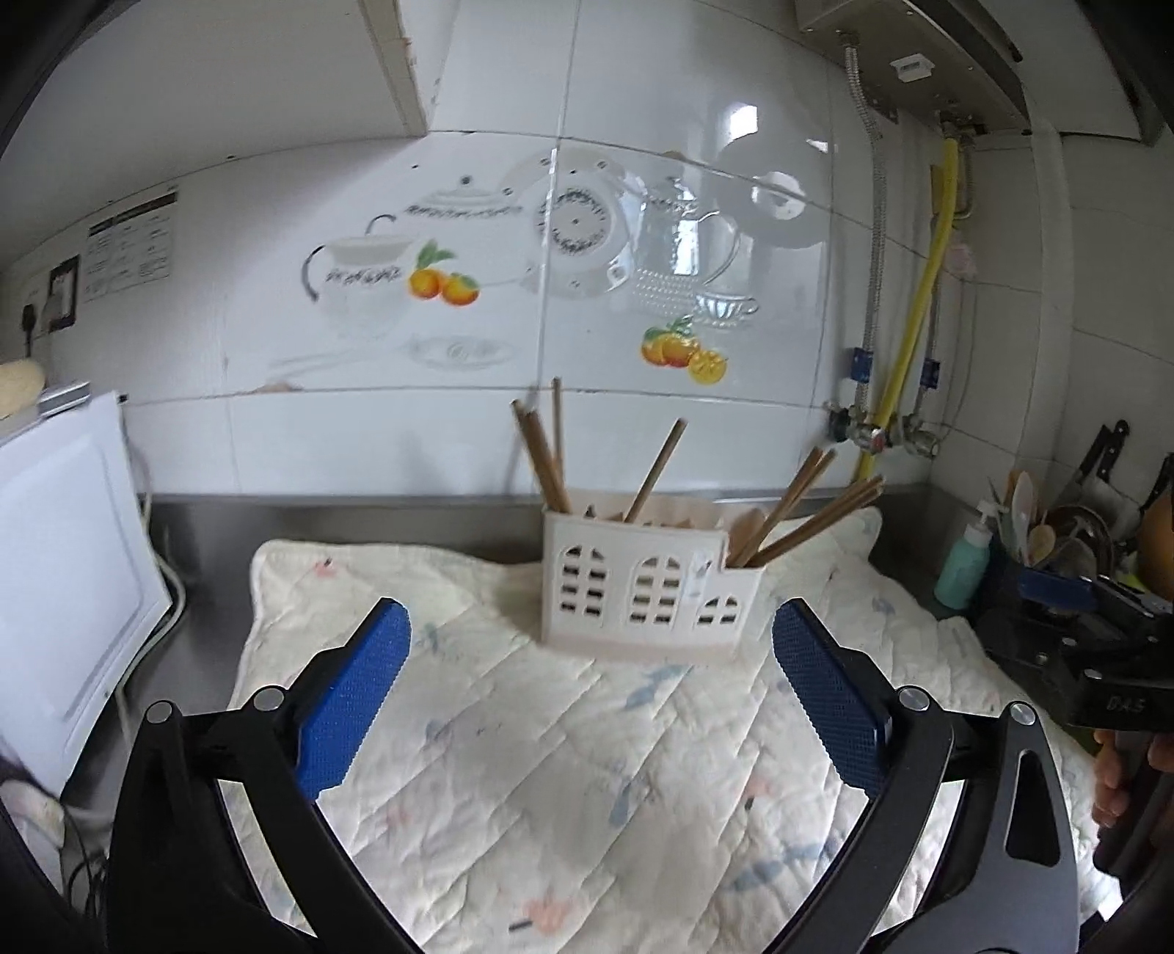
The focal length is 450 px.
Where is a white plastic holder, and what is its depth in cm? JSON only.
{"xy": [625, 591], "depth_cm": 37.0}
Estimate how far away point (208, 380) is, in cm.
32.8
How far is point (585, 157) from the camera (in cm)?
35.0
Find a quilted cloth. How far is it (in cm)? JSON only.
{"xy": [527, 796], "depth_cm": 24.9}
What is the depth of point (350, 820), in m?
0.20
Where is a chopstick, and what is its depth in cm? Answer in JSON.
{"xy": [817, 461], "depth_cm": 29.4}
